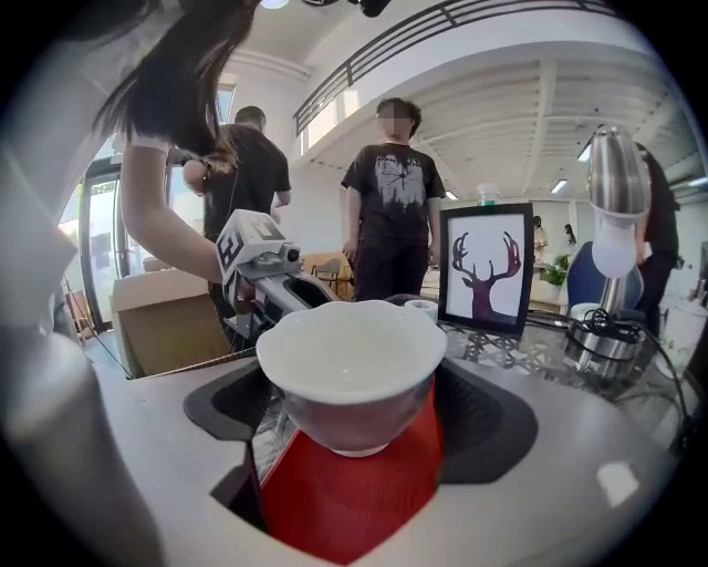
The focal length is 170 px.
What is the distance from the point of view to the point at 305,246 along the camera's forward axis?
10.580ft

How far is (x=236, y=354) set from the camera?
198 mm

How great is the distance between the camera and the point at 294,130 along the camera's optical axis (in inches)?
102.04

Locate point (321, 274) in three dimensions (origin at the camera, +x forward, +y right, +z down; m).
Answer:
(2.898, -0.562, -0.111)

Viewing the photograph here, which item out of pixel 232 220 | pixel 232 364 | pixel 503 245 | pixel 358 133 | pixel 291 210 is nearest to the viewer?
pixel 232 364

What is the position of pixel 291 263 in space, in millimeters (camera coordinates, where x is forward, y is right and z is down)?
(212, -81, -23)

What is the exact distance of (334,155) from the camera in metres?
2.876

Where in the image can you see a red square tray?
(344, 498)

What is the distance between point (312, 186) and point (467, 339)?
11.983 feet

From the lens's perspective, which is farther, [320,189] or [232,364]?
[320,189]

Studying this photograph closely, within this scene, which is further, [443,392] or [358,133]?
[358,133]

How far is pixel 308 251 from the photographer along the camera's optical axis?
3268mm

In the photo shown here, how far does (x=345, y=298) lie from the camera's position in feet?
10.255

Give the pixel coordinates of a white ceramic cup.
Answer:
[353, 364]

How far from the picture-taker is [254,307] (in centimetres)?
18.5

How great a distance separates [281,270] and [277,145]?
142.74 inches

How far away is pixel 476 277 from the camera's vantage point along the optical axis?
0.241 meters

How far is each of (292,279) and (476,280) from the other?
0.929ft

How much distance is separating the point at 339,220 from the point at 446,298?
367.5 centimetres
